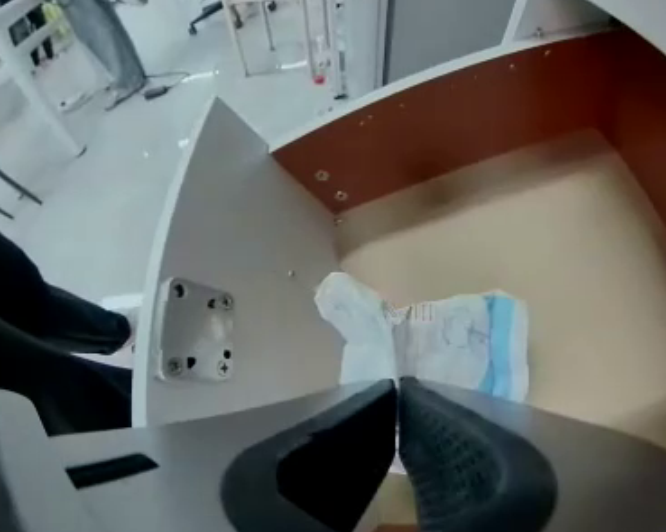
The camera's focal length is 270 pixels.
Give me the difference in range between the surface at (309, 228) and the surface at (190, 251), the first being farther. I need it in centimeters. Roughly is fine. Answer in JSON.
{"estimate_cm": 11}

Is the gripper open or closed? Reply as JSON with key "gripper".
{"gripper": "closed"}

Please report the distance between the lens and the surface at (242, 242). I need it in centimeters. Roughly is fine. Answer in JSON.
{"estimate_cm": 19}

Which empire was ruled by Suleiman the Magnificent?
The Ottoman Empire

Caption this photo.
A black-fingered gripper reaches over an open compartment toward a white and blue packet.

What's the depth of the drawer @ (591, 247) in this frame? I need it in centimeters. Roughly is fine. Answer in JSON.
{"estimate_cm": 17}

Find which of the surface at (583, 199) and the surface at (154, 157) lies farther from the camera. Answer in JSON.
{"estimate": "surface at (154, 157)"}

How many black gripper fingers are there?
There are two black gripper fingers.

